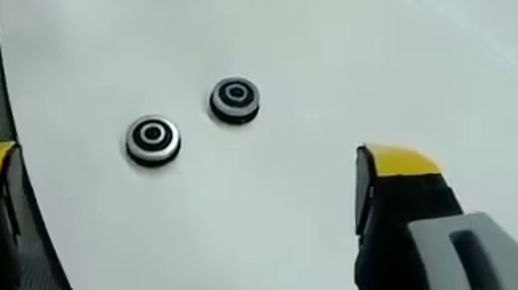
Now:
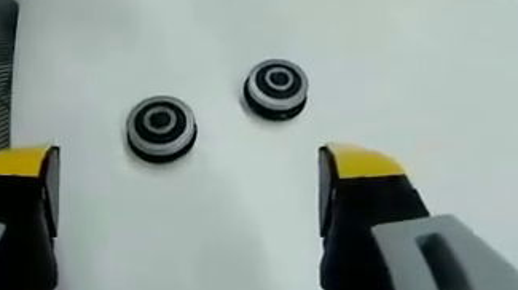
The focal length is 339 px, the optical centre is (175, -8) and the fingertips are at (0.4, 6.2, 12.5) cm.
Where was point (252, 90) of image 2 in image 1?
[217, 102]
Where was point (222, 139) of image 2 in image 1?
[199, 144]
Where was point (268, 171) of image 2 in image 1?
[237, 170]
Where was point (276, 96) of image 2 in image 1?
[236, 105]
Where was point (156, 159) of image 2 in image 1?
[151, 164]
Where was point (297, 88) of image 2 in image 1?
[251, 98]
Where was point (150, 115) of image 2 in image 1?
[145, 130]
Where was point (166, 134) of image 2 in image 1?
[158, 144]
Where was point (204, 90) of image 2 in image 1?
[176, 104]
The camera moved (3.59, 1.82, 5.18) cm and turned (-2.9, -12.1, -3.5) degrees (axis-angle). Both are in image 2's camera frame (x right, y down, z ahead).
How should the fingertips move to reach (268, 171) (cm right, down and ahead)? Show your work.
Match in image 1: (237, 170)
Lens distortion: too large to triangulate
Estimated depth ≈ 17.9 cm
Right of the camera ≈ 5.6 cm
Down from the camera ≈ 10.8 cm
From the fingertips = (right, down, depth) − fingertips = (5.6, 10.8, 17.9) − (0.4, 6.2, 12.5) = (5.2, 4.6, 5.4) cm
Between the fingers? no
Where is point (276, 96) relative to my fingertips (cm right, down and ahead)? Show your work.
Match in image 1: (236, 105)
Lens distortion: too large to triangulate
Estimated depth ≈ 20.7 cm
Right of the camera ≈ 6.6 cm
Down from the camera ≈ 6.8 cm
From the fingertips = (right, down, depth) − fingertips = (6.6, 6.8, 20.7) − (0.4, 6.2, 12.5) = (6.2, 0.6, 8.2) cm
Between the fingers? no
